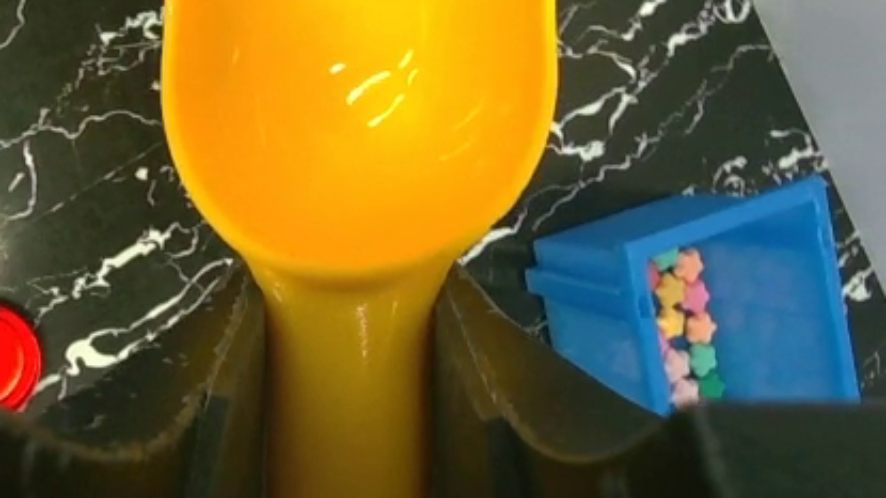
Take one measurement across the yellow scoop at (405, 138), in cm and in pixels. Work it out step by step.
Real size ≈ 5.1 cm
Opposite edges: (169, 138), (543, 138)
Size in the image = 543 − 169 = 374 px
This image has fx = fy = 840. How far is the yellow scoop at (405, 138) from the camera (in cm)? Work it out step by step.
Distance = focal length × real size ÷ size in the image = 840 × 5.1 ÷ 374 = 11.5 cm
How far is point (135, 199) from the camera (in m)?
0.458
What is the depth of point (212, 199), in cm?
11.3
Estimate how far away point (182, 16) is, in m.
0.115
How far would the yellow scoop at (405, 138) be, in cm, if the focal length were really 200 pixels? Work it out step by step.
Distance = focal length × real size ÷ size in the image = 200 × 5.1 ÷ 374 = 2.7 cm
